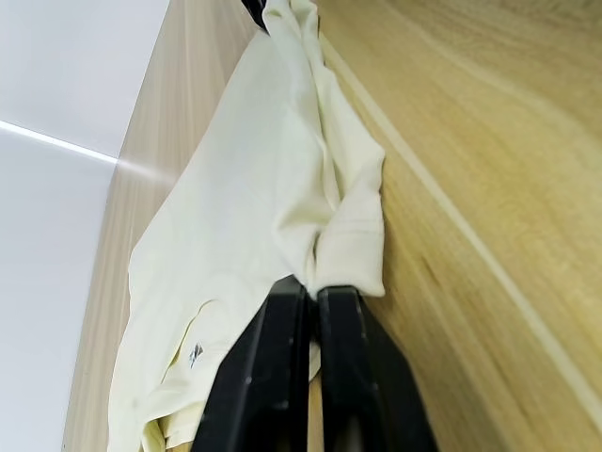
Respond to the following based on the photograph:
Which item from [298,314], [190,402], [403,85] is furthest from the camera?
[190,402]

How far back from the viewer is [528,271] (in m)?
0.077

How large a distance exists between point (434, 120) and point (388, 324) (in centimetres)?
7.5

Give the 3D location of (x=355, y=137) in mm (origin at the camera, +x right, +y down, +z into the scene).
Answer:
(21, -45, 119)

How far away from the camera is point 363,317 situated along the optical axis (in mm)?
68

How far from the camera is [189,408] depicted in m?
0.167

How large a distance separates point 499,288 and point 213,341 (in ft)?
0.464

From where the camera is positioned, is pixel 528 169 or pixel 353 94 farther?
pixel 353 94

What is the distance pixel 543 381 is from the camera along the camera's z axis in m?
0.071

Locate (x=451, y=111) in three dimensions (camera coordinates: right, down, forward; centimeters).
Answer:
(5.1, -4.6, 9.9)

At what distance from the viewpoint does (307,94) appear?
0.465 ft

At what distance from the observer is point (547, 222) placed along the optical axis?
0.251ft

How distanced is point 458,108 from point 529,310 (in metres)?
0.068

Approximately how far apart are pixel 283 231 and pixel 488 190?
0.225 ft

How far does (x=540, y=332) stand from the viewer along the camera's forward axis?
7.4 cm

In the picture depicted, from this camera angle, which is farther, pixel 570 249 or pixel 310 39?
pixel 310 39

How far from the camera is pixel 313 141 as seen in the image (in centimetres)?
12.8

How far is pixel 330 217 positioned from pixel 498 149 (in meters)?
0.057

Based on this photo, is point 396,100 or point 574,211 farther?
point 396,100

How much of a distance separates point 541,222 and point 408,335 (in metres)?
0.049

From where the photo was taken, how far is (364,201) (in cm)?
9.7

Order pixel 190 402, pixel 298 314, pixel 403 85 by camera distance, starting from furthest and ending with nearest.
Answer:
pixel 190 402 → pixel 403 85 → pixel 298 314

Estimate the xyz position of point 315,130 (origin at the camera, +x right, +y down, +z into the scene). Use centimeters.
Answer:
(0.5, -5.3, 13.1)
